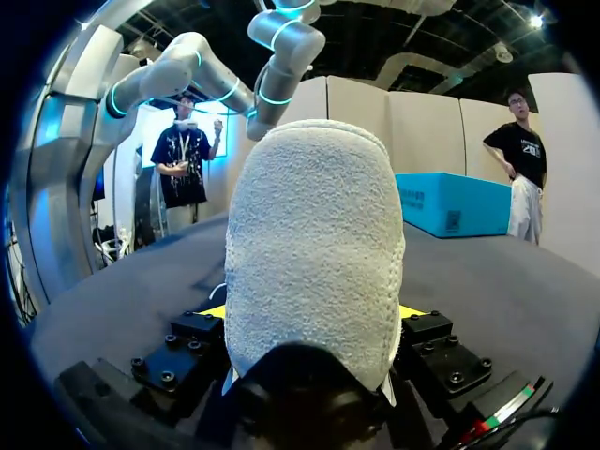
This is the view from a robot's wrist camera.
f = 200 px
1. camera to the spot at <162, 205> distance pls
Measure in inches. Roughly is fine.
71 inches
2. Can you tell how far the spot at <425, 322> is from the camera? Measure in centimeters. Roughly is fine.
7 centimeters
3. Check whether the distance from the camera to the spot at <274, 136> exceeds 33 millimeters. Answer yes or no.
yes
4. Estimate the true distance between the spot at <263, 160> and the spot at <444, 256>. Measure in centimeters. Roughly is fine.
32 centimeters
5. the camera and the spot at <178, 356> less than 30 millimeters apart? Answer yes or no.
no
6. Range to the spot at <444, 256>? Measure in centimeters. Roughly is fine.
27 centimeters
